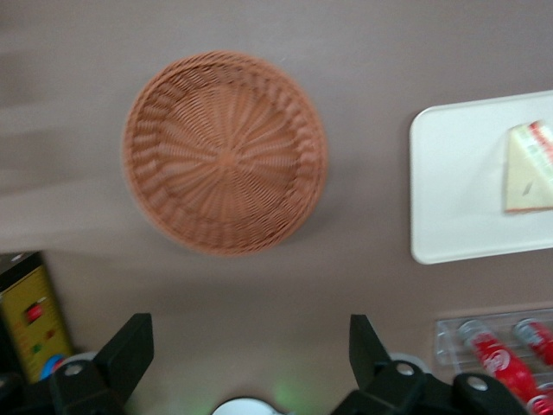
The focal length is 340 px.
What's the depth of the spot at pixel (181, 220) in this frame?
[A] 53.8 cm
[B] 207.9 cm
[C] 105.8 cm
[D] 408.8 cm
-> A
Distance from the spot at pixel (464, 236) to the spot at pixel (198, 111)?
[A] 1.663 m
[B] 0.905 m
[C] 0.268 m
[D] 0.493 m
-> D
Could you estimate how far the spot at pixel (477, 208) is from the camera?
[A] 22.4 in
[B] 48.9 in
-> A
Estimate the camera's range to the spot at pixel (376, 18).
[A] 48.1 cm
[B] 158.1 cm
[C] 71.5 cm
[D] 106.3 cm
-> A
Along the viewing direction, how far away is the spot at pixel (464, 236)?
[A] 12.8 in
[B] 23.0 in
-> B
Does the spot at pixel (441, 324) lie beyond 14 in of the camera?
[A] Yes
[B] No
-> A
